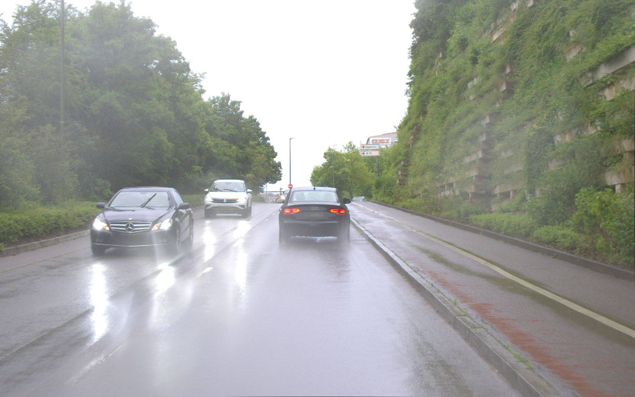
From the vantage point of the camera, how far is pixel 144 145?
143 ft

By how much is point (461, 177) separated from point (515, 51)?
764 centimetres

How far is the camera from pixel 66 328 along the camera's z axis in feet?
38.0

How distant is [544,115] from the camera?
32.8m

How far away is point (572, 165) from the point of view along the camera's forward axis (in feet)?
79.9

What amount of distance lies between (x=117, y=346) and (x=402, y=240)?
52.4 feet

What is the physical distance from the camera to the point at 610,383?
7.87m

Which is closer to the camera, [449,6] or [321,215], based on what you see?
[321,215]

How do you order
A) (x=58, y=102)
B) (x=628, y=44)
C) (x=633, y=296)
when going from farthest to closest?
(x=58, y=102) > (x=628, y=44) > (x=633, y=296)

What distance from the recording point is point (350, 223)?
26.9 metres

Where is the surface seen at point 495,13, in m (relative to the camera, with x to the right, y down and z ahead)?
(7.75, -7.76, 48.86)

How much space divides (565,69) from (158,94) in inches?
764

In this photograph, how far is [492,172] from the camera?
38.6 meters

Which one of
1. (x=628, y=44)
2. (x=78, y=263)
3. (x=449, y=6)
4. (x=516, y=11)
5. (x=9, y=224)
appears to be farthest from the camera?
(x=449, y=6)

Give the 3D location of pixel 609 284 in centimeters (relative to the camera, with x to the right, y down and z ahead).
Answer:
(381, 116, 1467)

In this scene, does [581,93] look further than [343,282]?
No

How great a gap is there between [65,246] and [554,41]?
54.2ft

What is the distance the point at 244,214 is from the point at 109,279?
31.6 m

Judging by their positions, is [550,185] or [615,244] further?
[550,185]

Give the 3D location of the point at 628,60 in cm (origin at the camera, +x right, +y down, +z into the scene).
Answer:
(616, -262, 2232)

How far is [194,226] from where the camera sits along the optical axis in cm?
2453

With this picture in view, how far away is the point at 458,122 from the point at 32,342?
38.4 meters

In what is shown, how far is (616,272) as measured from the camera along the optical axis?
53.2ft
